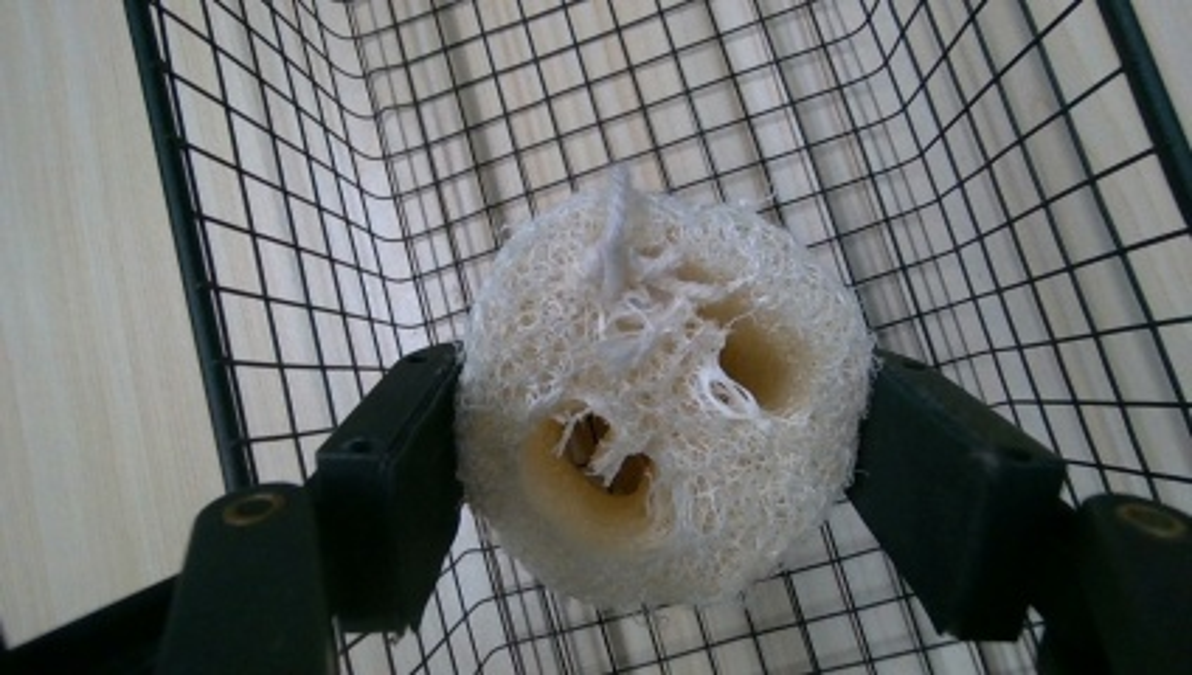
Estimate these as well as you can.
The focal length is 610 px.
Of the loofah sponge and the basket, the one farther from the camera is the basket.
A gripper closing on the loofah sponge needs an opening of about 0.05m.
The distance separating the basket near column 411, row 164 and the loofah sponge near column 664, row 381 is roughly 0.14m.
